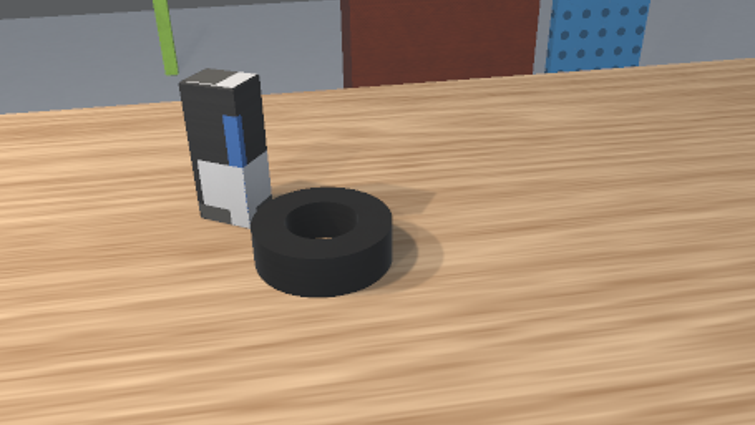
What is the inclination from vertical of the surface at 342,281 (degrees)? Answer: 0 deg
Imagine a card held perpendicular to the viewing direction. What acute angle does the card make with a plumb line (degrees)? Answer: 30 deg
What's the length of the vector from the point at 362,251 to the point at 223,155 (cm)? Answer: 8.5 centimetres
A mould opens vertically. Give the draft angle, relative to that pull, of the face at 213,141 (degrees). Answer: 0 deg
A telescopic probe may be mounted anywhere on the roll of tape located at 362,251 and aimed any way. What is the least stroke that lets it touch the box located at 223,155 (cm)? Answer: 1.3 centimetres
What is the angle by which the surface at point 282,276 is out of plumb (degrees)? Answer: 0 deg
